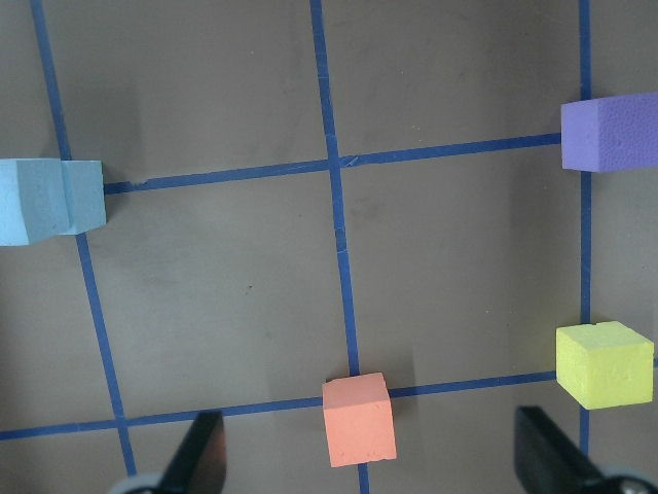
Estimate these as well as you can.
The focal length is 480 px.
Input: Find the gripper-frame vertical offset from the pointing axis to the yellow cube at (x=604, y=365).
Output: down: 0.079 metres
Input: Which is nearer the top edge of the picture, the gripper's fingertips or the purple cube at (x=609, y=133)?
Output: the purple cube at (x=609, y=133)
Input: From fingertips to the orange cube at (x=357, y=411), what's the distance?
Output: 0.288 metres
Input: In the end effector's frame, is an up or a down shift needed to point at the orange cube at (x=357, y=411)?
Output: down
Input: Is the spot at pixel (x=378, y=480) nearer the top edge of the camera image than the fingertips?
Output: no
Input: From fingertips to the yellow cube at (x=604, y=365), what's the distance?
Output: 0.360 metres
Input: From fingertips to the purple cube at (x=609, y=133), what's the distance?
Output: 0.343 metres
